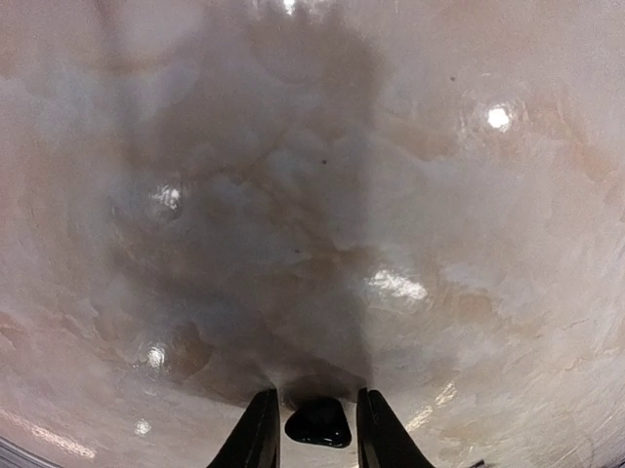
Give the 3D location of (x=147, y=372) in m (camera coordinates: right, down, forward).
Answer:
(-0.047, 0.040, 0.085)

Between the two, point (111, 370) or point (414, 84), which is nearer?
point (414, 84)

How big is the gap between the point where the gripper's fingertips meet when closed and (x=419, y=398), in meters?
0.034

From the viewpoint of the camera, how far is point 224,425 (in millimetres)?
100

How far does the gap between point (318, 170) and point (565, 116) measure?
5.8 cm

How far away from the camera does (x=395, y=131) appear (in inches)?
2.39

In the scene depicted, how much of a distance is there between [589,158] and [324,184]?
0.222 ft

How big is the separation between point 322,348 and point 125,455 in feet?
0.359

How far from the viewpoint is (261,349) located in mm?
83

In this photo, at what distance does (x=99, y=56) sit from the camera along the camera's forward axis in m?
0.048

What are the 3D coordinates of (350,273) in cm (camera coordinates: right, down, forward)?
(0.8, 0.8, 7.4)

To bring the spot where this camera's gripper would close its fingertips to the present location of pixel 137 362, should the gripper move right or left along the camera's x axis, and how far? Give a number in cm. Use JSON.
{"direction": "left", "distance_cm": 5.0}

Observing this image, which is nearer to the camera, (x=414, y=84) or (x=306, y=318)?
(x=414, y=84)

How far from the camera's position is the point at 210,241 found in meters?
0.068

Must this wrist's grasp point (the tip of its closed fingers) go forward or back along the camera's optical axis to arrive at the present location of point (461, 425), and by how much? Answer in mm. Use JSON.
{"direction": "forward", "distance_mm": 21}

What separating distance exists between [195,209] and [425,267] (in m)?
0.051

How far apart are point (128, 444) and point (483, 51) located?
168 mm

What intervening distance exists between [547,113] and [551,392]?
124 mm

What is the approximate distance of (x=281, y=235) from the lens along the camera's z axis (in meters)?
0.069

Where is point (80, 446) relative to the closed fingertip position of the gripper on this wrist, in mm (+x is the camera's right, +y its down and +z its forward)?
(-106, 44, 15)

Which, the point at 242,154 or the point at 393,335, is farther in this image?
the point at 393,335

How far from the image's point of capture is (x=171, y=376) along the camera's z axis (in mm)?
87

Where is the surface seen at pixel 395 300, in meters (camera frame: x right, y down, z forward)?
(0.019, 0.016, 0.079)

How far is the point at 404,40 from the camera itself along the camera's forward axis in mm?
53

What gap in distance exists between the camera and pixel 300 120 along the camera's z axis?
58 millimetres
